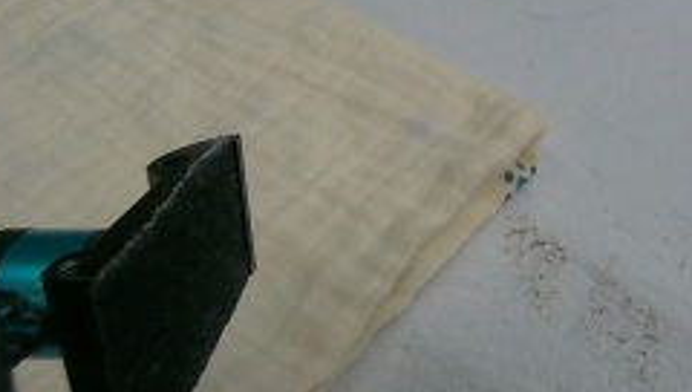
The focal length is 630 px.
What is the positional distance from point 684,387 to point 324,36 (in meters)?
0.159

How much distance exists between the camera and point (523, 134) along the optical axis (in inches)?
7.62

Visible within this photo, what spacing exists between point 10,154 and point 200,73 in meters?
0.060

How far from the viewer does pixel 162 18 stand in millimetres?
234

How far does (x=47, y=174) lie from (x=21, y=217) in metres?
0.015

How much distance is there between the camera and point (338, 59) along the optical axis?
0.718ft

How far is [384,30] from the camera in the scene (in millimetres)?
226

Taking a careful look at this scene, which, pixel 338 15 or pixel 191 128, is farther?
pixel 338 15

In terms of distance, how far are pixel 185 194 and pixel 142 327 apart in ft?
0.061

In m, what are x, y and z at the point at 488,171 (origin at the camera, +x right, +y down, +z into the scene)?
(0.043, -0.007, 0.186)

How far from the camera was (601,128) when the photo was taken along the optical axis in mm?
195

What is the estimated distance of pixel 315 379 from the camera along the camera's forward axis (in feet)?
0.507

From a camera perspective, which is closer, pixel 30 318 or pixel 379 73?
pixel 30 318

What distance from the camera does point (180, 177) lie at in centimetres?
8.8

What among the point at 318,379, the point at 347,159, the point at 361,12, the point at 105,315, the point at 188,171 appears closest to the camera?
the point at 105,315

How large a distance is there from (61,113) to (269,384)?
0.114m

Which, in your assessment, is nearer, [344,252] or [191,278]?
[191,278]

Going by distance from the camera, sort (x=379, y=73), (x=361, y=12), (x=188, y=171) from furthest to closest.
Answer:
(x=361, y=12) > (x=379, y=73) > (x=188, y=171)

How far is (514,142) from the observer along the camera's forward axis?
192mm

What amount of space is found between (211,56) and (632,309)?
6.20 inches

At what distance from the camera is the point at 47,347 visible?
2.92 inches

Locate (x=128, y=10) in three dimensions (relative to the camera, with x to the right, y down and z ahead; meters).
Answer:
(-0.079, -0.069, 0.238)

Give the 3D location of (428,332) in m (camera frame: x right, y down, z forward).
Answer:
(0.021, 0.034, 0.159)
